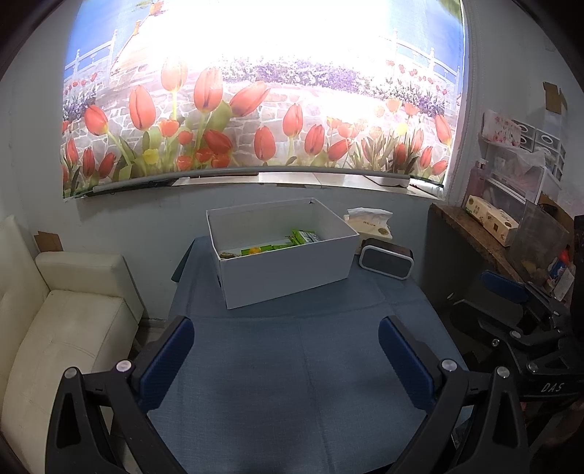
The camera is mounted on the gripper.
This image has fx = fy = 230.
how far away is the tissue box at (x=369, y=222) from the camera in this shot ~57.1 cm
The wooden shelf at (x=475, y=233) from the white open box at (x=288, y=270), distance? ~63.9 cm
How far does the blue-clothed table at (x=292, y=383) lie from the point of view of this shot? ~30.2 cm
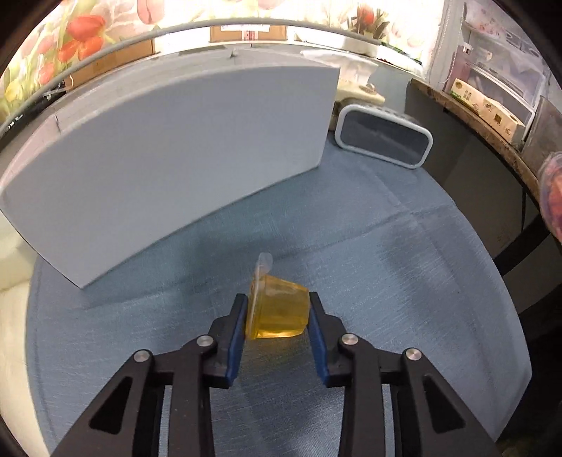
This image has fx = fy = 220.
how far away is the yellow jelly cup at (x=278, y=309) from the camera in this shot ~9.8 cm
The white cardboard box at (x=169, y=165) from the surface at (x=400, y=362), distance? ~16.6 cm
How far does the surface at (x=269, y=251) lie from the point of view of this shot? ~16.6 cm
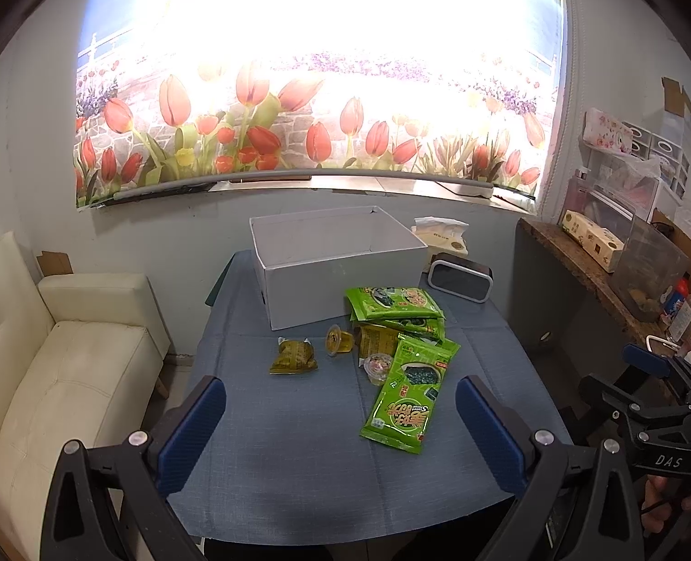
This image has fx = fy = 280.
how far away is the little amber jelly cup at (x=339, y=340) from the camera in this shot ~39.0 cm
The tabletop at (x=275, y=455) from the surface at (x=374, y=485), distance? ~11.8 cm
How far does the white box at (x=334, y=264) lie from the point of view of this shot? ~42.2 cm
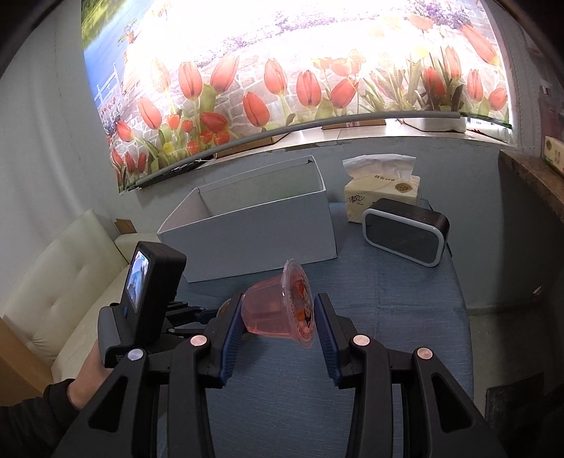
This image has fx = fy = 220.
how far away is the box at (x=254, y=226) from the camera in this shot ~31.1 cm
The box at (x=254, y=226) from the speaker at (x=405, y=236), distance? ~22.1 cm
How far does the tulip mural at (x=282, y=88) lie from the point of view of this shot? ~42.6 cm
